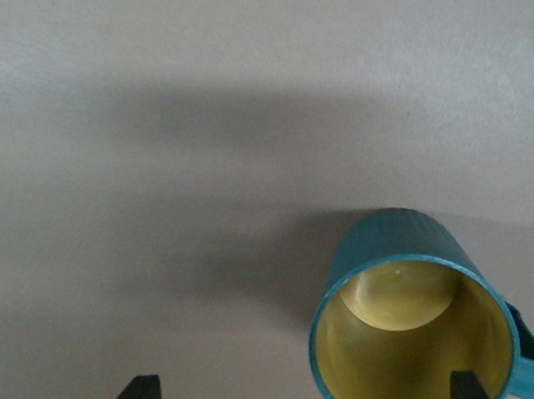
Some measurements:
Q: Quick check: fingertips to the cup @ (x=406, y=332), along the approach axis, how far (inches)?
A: 4.5 in.
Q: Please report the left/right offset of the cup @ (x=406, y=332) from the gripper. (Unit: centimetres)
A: Right: 5.0 cm.
